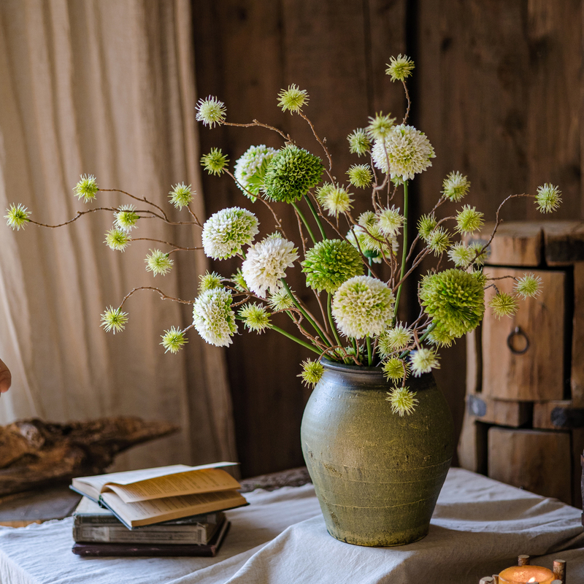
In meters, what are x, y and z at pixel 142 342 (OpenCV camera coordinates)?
(-0.44, 0.15, 1.90)

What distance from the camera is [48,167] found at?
1721mm

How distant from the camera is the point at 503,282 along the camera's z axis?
1348 millimetres

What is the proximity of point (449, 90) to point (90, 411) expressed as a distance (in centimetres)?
147

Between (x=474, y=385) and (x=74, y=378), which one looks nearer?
(x=474, y=385)

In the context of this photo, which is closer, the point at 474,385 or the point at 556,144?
the point at 474,385

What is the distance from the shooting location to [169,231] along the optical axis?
6.32ft

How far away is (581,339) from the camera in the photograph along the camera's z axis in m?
1.31

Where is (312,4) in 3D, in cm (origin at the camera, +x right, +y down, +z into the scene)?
(6, -87, 196)

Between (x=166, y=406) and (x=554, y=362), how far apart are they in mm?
1123

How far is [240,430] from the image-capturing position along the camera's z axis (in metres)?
2.14

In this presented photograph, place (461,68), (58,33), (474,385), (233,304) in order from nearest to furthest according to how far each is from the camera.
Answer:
(233,304) → (474,385) → (58,33) → (461,68)

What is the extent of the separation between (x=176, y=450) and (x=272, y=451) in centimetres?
36

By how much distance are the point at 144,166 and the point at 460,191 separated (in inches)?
45.8

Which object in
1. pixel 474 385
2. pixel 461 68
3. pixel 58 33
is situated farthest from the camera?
pixel 461 68

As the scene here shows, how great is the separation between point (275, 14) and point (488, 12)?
660mm

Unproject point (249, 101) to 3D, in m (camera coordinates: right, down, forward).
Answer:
(-0.13, -0.59, 1.99)

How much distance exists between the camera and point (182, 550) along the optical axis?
3.25 feet

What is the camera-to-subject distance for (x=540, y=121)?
6.59ft

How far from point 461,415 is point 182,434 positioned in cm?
91

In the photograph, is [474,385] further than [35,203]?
No

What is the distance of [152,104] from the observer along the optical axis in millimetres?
1838

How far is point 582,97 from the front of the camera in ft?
6.20
